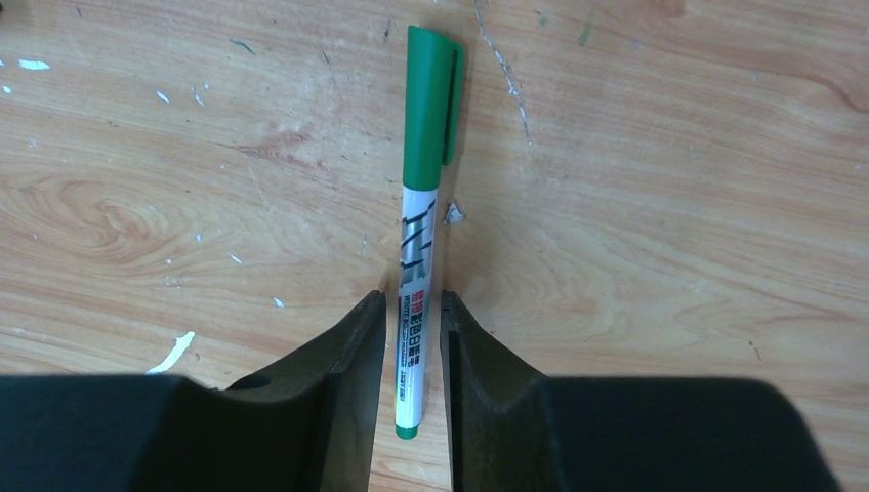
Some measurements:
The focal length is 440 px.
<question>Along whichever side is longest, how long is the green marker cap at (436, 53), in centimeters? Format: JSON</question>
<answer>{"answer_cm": 4.1}</answer>
